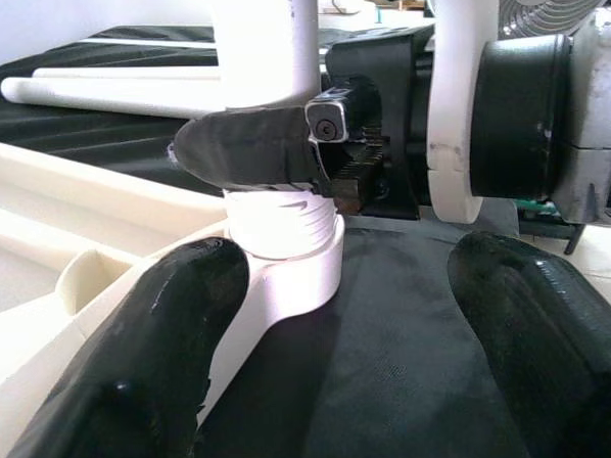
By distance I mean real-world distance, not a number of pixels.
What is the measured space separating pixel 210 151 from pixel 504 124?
9.1 cm

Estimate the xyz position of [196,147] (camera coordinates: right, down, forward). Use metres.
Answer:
(-0.038, -0.029, 0.146)

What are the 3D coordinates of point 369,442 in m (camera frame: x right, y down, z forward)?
(0.024, 0.081, 0.156)

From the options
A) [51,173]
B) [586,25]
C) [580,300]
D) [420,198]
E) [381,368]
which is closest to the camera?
[580,300]

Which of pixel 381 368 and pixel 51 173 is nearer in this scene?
pixel 381 368

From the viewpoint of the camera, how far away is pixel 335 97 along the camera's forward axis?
102mm

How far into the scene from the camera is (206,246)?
9.0 cm

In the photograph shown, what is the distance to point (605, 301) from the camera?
6.4 centimetres

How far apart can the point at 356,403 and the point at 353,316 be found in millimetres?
48

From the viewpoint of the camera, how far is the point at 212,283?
81mm

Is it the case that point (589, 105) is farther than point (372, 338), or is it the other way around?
point (372, 338)

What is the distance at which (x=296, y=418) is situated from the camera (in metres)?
0.17

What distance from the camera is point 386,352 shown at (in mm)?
188

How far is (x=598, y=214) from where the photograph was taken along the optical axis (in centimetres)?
9.1

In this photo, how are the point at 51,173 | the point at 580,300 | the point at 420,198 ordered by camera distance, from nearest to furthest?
the point at 580,300, the point at 420,198, the point at 51,173

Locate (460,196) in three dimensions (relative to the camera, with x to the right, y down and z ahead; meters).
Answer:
(0.040, -0.008, 0.107)

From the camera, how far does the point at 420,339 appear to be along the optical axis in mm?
192

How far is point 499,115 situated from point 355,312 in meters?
0.14

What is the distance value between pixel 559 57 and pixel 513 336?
0.207 feet

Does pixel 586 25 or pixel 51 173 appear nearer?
pixel 586 25

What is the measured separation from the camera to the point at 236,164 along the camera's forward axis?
0.449ft

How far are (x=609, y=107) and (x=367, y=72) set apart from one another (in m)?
0.06
